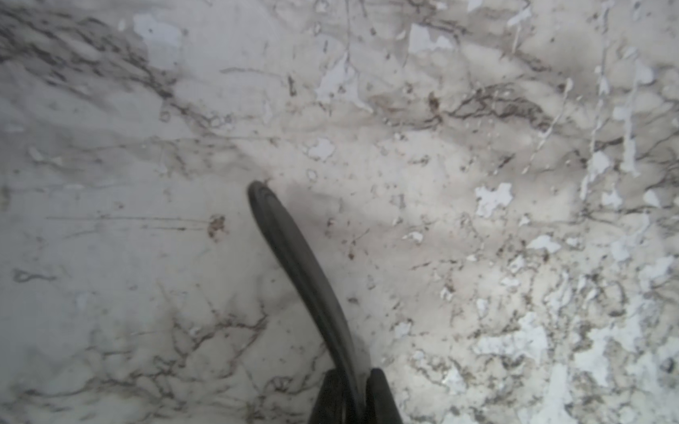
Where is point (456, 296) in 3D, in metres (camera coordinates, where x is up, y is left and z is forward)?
(-0.030, -0.045, 0.100)

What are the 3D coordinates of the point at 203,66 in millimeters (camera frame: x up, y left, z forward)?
(44, 44, 92)

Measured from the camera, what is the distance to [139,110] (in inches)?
3.51

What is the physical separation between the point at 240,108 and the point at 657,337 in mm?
192

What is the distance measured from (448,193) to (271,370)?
0.286ft

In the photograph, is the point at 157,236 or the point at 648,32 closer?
the point at 157,236

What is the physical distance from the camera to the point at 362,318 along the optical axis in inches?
3.76

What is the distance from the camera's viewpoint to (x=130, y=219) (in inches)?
3.46

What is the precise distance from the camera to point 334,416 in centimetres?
6.8

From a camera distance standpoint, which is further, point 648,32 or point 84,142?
point 648,32

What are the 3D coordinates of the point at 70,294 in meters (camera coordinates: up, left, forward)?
(-0.024, 0.084, 0.085)

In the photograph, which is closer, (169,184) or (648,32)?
(169,184)

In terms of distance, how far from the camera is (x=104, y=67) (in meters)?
0.088

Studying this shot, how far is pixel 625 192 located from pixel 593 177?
0.055 ft

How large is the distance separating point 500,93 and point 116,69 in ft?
0.432

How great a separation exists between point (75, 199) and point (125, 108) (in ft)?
0.100

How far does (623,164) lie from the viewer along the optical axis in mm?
109

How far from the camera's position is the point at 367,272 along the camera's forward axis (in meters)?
0.096

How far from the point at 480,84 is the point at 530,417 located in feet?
0.412

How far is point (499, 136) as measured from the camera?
10.3 centimetres

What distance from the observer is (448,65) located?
10.1cm
